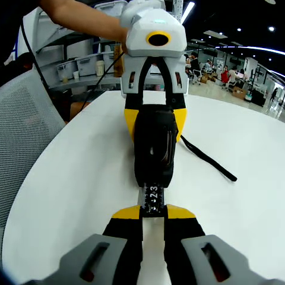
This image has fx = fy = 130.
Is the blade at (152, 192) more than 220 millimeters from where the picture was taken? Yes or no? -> No.
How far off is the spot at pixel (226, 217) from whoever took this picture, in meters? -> About 0.115 meters.
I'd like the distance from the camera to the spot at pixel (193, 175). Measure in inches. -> About 6.8 inches.
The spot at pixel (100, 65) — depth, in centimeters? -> About 95.3 centimeters.
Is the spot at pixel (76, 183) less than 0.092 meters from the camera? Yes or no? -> No.
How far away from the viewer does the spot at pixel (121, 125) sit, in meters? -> About 0.280 meters.
